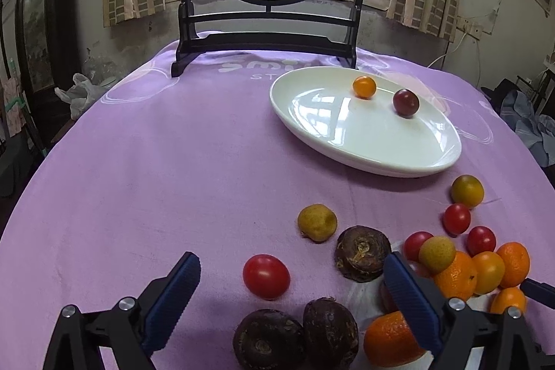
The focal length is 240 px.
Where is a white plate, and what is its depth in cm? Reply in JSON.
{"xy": [363, 134], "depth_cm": 26.9}
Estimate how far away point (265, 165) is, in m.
0.225
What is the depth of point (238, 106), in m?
0.292
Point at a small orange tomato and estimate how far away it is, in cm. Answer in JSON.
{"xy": [363, 86], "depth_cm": 31.9}
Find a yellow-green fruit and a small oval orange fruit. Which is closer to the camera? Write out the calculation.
Yellow-green fruit: pixel (317, 222), depth ≈ 16.5 cm
Small oval orange fruit: pixel (389, 342), depth ≈ 9.9 cm
Comparison: 9.9 < 16.5
Closer to the camera: small oval orange fruit
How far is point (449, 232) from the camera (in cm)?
18.8
